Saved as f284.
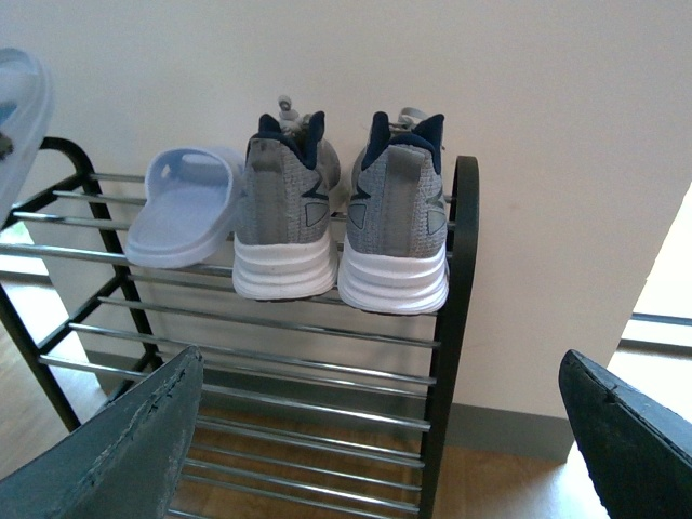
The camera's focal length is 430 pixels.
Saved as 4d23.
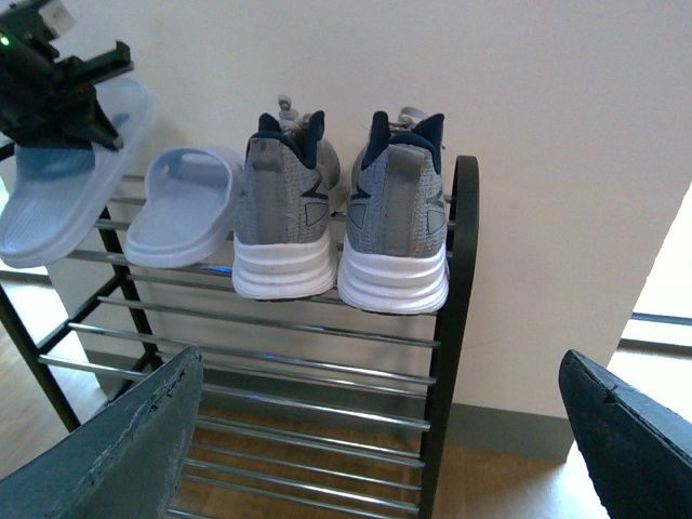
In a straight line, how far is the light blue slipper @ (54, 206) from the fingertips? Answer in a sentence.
Right now, the light blue slipper @ (54, 206) is 400 millimeters from the gripper tips.
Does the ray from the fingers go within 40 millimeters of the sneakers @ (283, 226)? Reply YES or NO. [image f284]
NO
